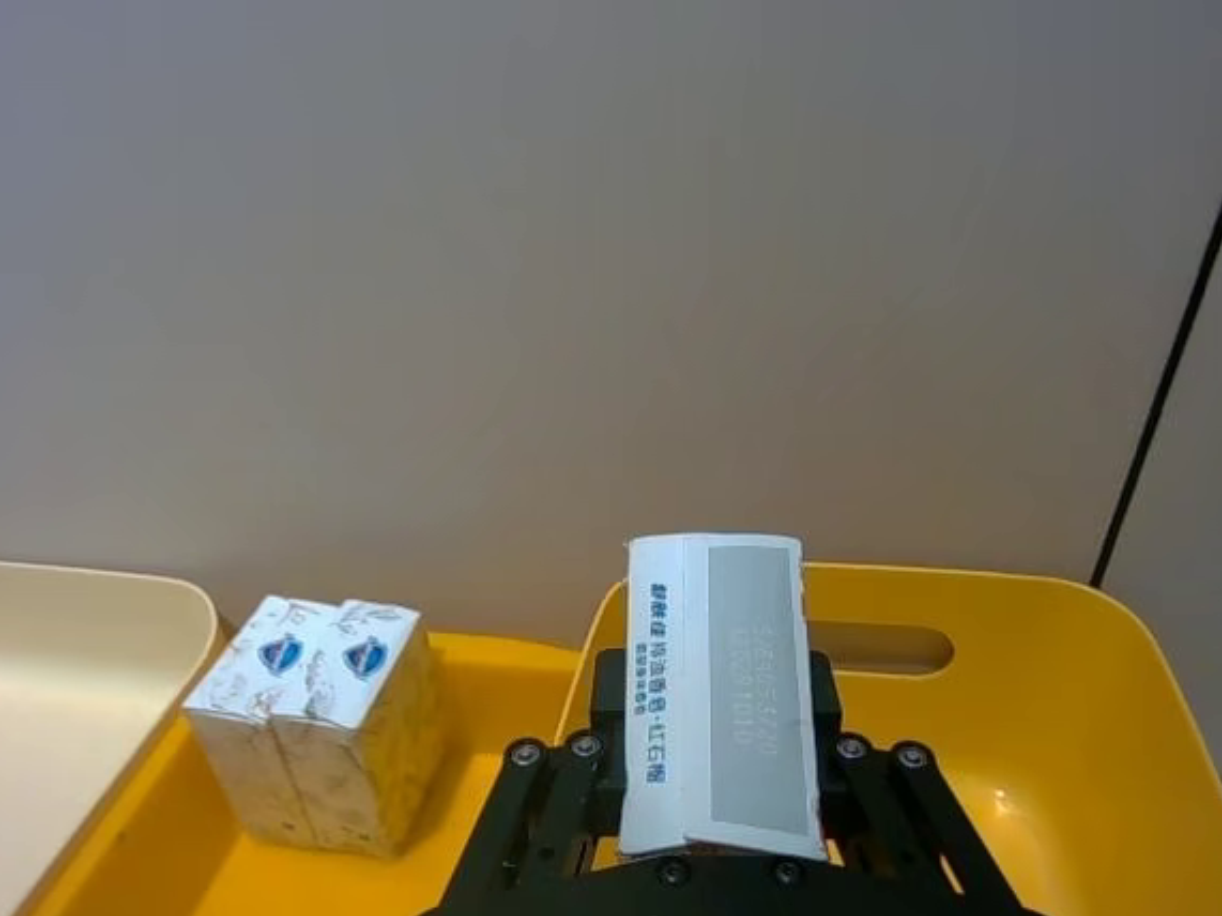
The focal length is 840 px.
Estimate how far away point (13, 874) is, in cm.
37.6
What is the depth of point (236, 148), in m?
0.268
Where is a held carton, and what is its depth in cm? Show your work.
Location: (715, 690)
Endpoints: (627, 693), (811, 697)
Size in the image = √((811 − 627)² + (697 − 693)²) = 184 px
Physical size ≈ 3.2 cm
Distance from the camera = focal length × physical size / size in the image = 840 × 3.2 / 184 = 14.6 cm
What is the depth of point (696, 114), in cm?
23.7
